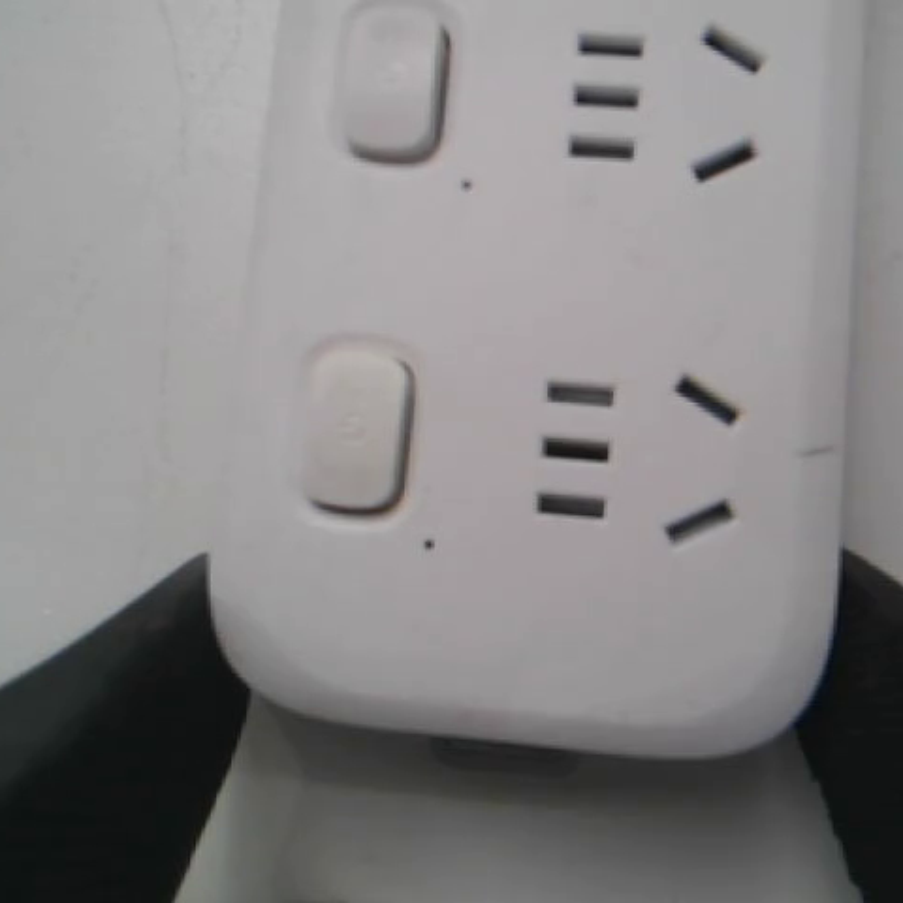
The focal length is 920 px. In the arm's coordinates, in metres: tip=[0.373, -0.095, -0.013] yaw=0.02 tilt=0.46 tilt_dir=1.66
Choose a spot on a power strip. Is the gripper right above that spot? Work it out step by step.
Power strip: pixel (537, 473)
Spot straight below the gripper: (526, 656)
Offset right in the picture: about 0.001 m
Offset up in the picture: about 0.023 m
Picture right, in the arm's axes = (cos(yaw), sin(yaw)) = (cos(0.02), sin(0.02)) = (1.000, 0.020)
Picture up, in the arm's axes = (-sin(yaw), cos(yaw)) = (-0.020, 1.000)
Move = offset right * picture right + offset up * picture up = 0.001 * (1.000, 0.020) + 0.023 * (-0.020, 1.000) = (0.001, 0.023) m
Target = tip + move = (0.373, -0.095) + (0.001, 0.023) = (0.374, -0.072) m
Distance to move = sqrt(0.001^2 + 0.023^2) = 0.023 m
Lined up (within 0.02 m)? 0.023 >= 0.02, so no
